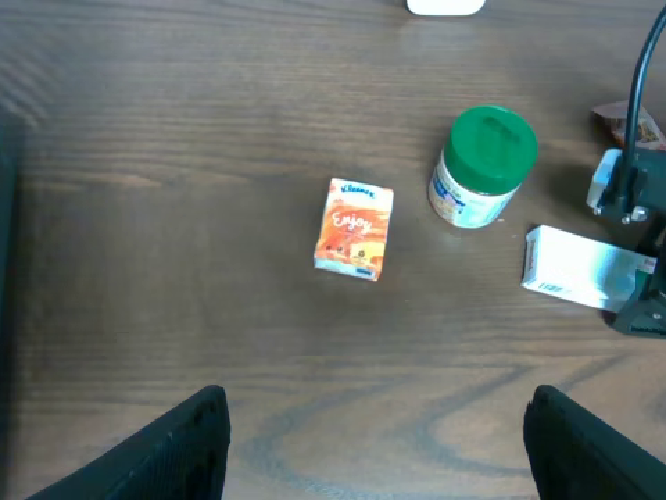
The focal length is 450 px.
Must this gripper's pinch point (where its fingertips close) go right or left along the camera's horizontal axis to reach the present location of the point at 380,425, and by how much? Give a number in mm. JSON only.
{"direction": "right", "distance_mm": 26}

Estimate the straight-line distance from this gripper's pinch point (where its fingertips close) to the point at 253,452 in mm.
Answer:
247

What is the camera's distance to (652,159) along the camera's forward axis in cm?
28.2

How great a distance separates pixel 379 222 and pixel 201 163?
16.8 cm

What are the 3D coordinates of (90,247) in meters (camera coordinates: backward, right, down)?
(-0.371, -0.189, -0.002)

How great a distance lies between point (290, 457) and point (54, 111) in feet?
1.189

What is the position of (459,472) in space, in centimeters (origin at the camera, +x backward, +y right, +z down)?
(-30.4, 8.8, 15.5)

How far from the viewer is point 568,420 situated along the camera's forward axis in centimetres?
7.2

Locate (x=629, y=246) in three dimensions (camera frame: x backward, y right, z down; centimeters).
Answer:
(-37.7, 26.4, -0.3)

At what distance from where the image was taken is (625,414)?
31.8 centimetres

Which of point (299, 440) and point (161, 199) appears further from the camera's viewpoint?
point (161, 199)

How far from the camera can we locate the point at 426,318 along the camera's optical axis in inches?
13.75

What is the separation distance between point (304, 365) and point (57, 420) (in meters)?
0.167

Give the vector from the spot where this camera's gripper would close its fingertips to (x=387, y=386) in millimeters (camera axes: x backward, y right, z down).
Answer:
(-233, 33, 66)

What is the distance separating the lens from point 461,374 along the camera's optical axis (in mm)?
331

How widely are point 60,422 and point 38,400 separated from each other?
0.023 m

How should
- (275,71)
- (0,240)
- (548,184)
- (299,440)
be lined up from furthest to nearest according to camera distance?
(275,71) → (548,184) → (0,240) → (299,440)

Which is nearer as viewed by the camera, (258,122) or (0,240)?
(0,240)

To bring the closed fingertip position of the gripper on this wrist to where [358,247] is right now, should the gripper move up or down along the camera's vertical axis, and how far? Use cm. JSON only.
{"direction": "up", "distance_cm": 3.5}

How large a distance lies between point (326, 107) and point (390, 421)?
0.287 metres

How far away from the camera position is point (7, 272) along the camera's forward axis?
362mm

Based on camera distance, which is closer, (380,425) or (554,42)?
(380,425)

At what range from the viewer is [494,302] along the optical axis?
13.98 inches

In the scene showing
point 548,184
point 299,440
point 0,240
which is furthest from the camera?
point 548,184

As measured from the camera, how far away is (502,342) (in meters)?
0.342

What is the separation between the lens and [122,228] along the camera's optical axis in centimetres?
37.9

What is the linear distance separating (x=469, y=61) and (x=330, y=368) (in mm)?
347
